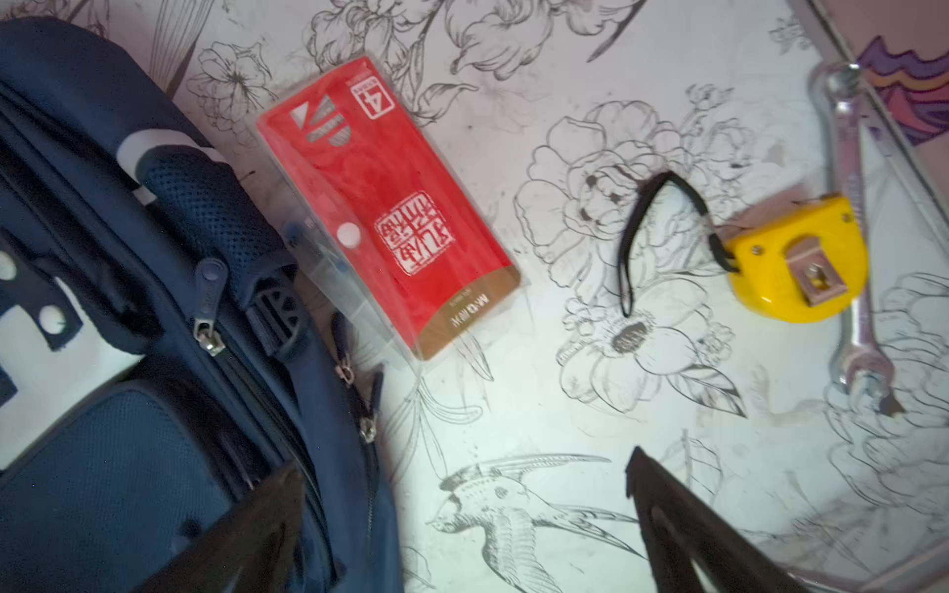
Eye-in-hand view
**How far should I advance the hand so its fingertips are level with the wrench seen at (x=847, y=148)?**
approximately 0.137 m

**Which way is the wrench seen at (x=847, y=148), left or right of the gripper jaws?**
right

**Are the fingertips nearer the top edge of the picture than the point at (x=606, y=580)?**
yes

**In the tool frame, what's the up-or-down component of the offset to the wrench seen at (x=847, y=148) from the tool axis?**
up 0.069 m

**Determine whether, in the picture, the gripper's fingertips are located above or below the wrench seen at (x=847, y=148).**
below

